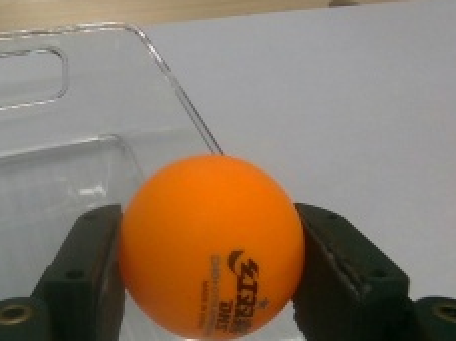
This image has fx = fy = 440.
**Question:** Judging by the image, how wide do you think the orange ping-pong ball at x=211, y=245 is? Reply in plain English.
**Answer:** Width-wise, the orange ping-pong ball at x=211, y=245 comes in at 3.4 cm.

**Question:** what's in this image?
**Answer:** A dark gripper is holding an orange ping-pong ball with printed markings, with a clear plastic tray on a pale surface behind it.

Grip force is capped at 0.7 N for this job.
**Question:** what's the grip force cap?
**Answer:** The grip force cap is 0.7 N.

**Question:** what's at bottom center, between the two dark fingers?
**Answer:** an orange ping-pong ball

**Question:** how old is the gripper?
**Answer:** can't tell from the photo

